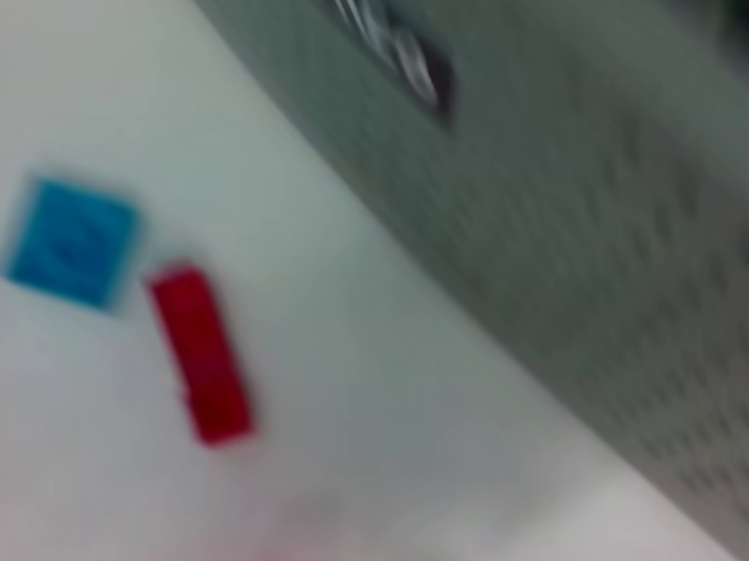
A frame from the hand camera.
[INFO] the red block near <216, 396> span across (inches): 0.6
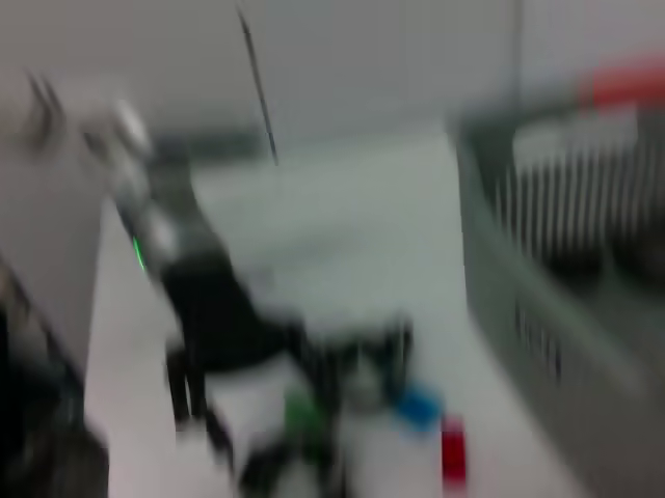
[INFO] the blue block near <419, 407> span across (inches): 1.5
